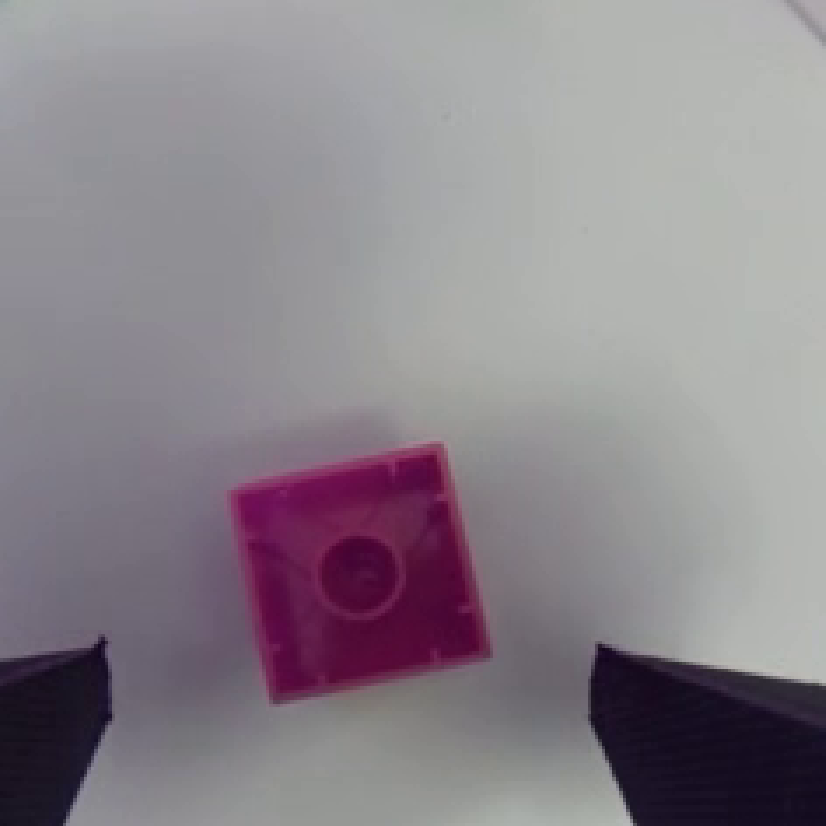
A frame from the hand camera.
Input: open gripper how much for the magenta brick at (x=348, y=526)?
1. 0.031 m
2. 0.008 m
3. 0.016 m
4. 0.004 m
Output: 1.
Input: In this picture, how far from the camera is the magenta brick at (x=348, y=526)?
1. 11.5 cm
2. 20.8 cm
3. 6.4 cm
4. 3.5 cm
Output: 1.
